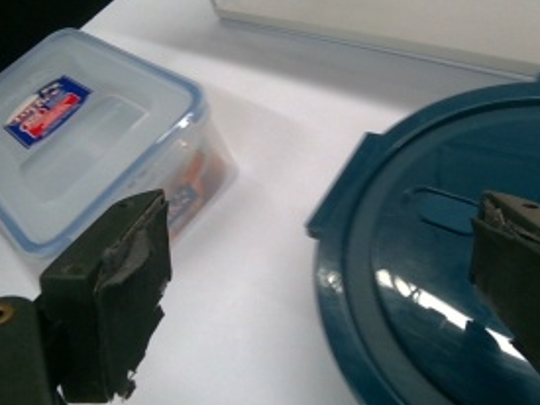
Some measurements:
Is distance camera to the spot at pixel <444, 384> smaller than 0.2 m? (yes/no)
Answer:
Yes
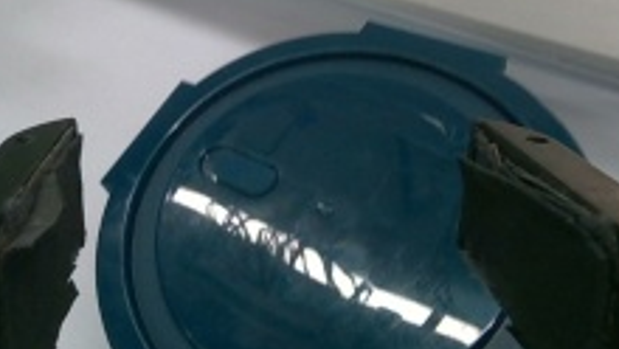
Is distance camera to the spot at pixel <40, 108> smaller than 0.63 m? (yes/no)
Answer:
Yes
